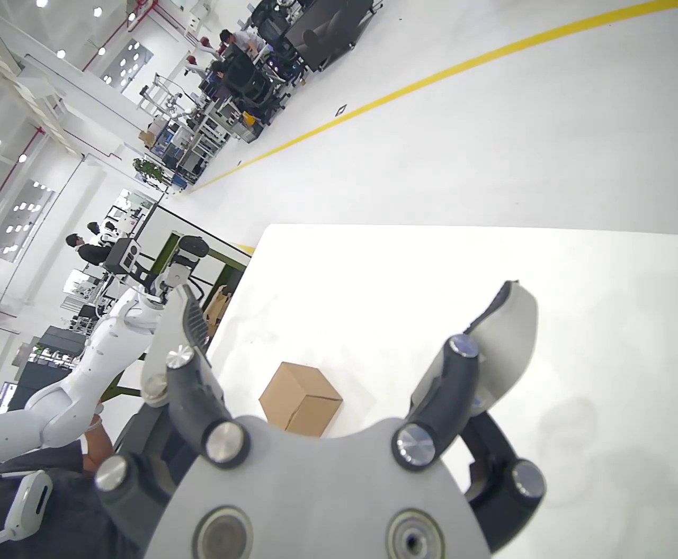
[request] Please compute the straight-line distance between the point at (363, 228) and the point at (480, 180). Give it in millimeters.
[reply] 898 mm
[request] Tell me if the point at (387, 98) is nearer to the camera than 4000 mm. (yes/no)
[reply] yes
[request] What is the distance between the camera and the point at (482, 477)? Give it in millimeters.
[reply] 69 mm
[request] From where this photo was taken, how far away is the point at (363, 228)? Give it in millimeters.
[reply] 542 mm
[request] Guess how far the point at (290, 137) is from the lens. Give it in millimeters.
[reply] 3041 mm
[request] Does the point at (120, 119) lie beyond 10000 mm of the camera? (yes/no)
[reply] no
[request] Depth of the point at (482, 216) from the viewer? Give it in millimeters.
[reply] 1041 mm
